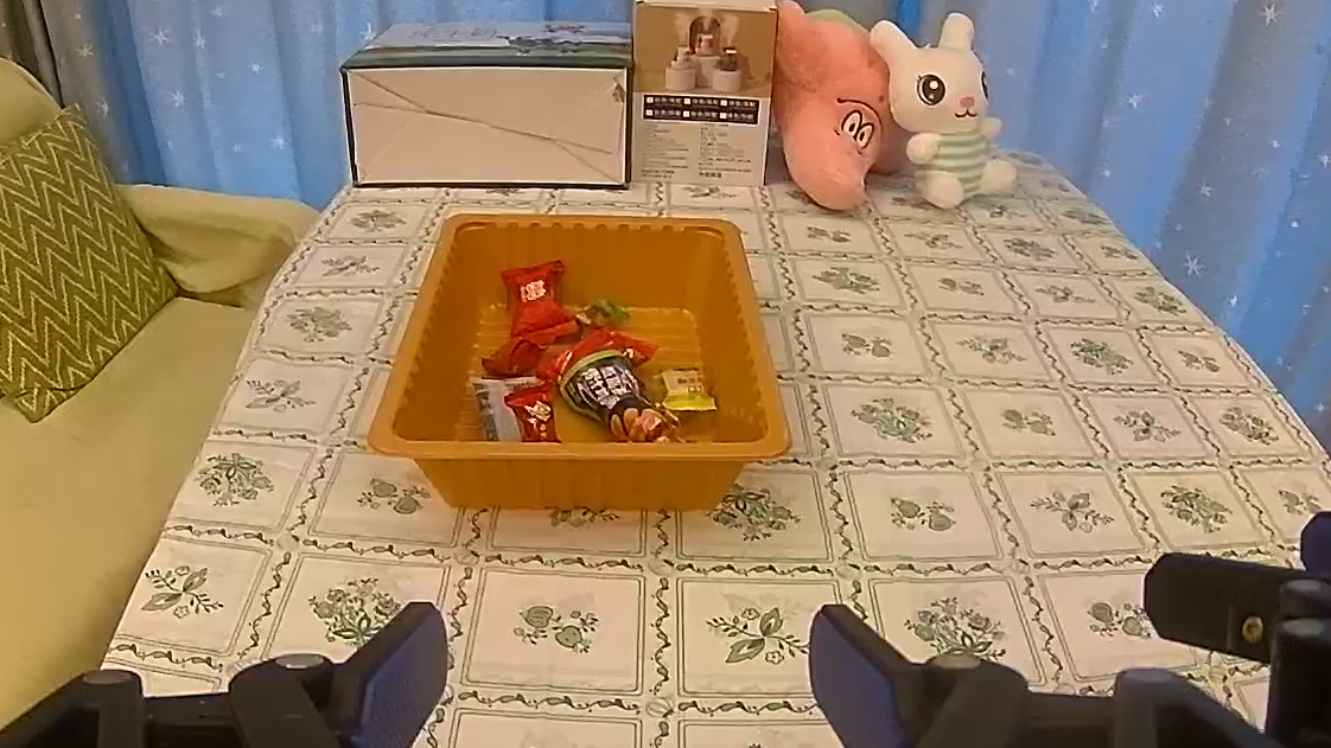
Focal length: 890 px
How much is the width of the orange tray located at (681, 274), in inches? 8.4 inches, roughly.
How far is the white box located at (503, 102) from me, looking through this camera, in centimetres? Around 78.5 centimetres.
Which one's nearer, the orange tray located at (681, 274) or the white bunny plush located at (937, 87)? The closer one is the orange tray.
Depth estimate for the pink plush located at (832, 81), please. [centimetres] Around 80.9 centimetres.
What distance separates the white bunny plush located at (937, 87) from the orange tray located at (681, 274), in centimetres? It's about 34.9 centimetres.
